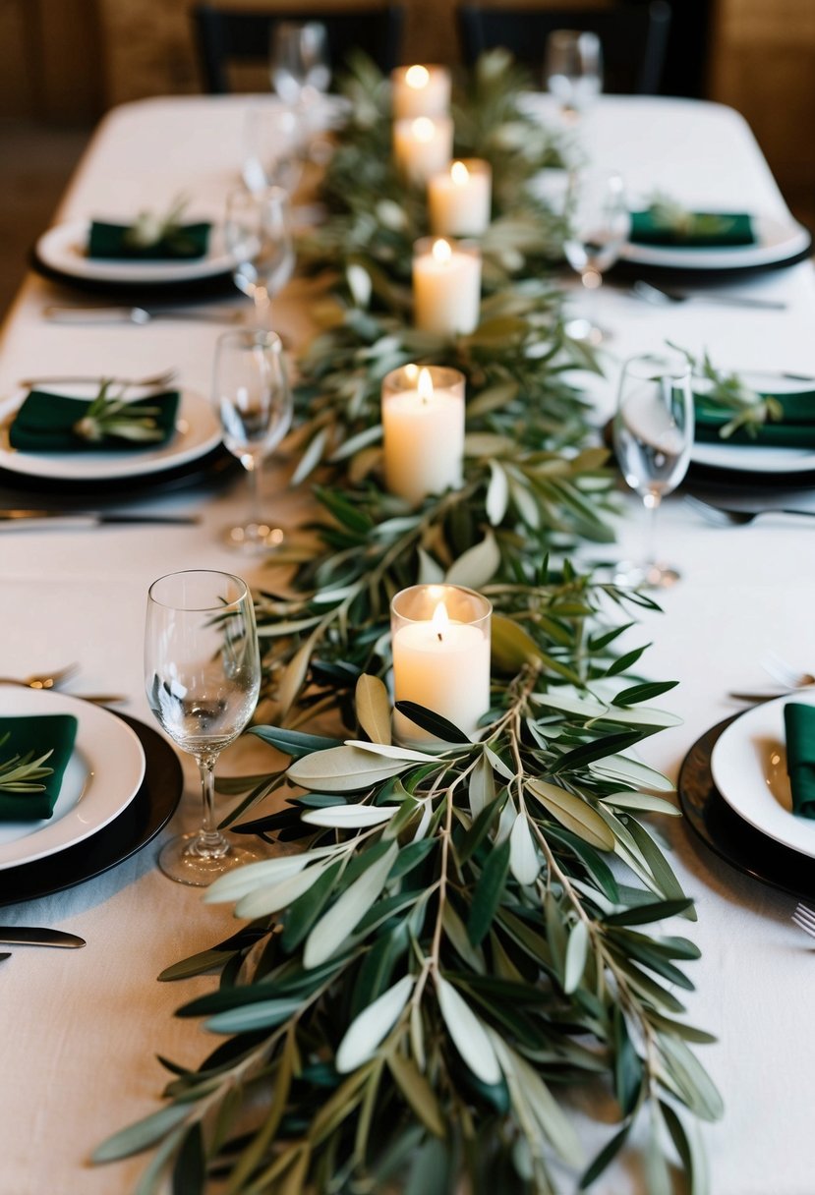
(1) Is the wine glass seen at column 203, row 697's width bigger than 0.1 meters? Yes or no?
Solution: no
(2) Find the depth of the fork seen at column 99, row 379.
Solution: around 2.26 meters
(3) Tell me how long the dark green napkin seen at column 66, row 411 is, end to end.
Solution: around 0.17 meters
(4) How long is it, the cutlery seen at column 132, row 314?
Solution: around 0.24 meters
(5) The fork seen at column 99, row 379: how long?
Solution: around 0.17 meters
